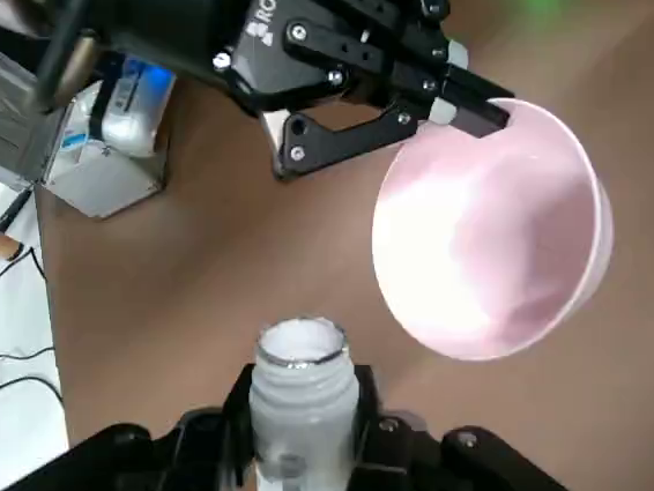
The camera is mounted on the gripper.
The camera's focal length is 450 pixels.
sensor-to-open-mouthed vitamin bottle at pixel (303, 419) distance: 12 cm
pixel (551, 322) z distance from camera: 23 cm
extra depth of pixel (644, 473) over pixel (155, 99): 7 cm
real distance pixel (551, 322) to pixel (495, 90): 12 cm
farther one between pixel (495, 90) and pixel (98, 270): pixel (98, 270)
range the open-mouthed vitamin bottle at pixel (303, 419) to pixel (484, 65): 61 cm
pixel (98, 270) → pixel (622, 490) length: 75 cm
